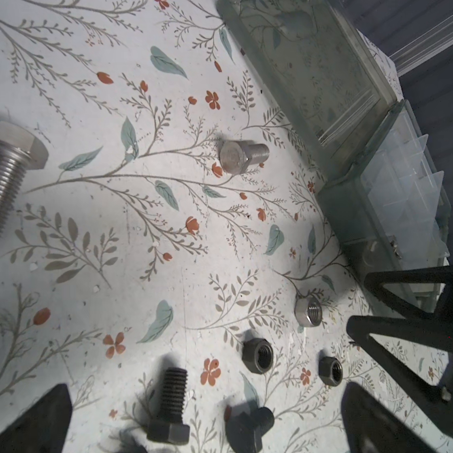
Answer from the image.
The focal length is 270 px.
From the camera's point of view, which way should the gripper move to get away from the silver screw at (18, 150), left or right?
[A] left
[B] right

[B] right

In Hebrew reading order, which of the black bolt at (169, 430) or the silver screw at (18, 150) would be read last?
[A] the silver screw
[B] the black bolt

[A] the silver screw

